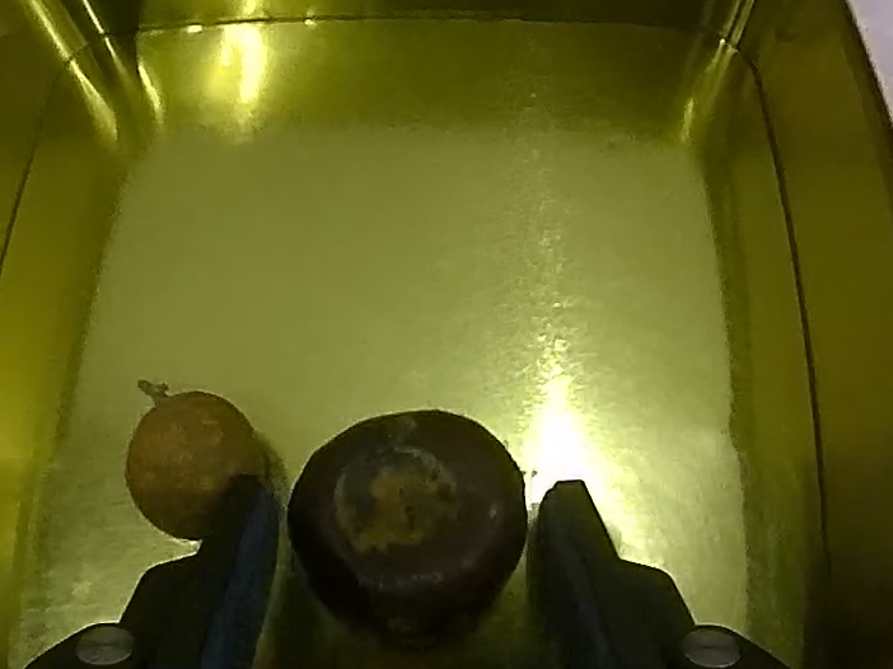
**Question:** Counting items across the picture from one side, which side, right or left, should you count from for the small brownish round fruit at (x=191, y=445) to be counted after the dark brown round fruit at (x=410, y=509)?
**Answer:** right

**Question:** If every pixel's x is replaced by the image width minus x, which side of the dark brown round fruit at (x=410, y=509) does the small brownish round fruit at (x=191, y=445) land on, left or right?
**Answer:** right

